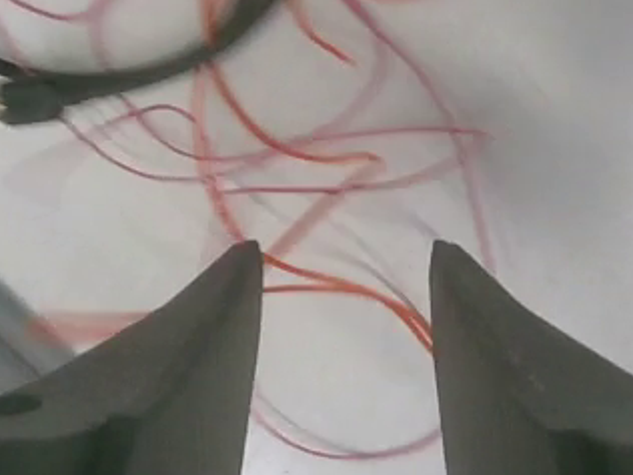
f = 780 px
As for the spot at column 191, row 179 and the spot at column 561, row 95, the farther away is the spot at column 191, row 179.
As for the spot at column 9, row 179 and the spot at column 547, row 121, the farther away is the spot at column 9, row 179.
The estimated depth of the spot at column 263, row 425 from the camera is 267 millimeters.
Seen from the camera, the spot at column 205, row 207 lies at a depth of 255 millimeters.
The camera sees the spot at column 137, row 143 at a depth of 258 millimeters.
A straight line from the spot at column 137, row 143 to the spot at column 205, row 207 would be 31 millimeters long.
